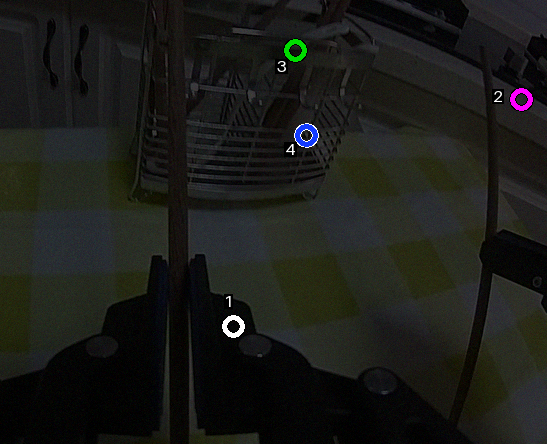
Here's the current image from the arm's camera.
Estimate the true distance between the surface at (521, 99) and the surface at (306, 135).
Best guess: 40.8 cm.
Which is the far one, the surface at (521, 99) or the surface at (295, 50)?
Probably the surface at (521, 99).
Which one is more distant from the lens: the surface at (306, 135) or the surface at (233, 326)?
The surface at (306, 135).
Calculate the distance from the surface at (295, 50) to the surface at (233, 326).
I'd say 18.1 cm.
